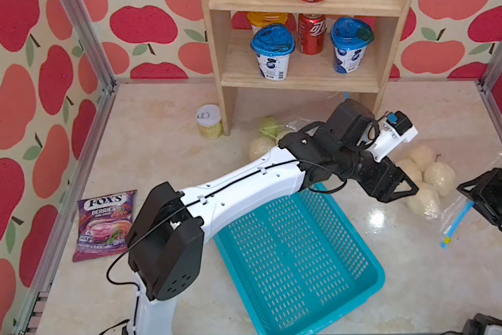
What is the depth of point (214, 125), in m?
1.06
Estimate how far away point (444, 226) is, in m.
0.79
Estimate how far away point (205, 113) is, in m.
1.07
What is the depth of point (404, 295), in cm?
84.3
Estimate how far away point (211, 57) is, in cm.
87.7
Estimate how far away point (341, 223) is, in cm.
83.8
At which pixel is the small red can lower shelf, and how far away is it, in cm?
(312, 28), 92.3 cm
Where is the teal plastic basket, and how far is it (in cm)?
(300, 267), 87.9 cm
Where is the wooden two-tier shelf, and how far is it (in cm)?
(386, 0), 77.9 cm
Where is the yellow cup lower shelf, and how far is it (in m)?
(258, 20), 0.925 m
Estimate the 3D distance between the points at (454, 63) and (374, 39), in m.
0.48
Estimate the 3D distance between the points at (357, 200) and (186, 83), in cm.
64.9
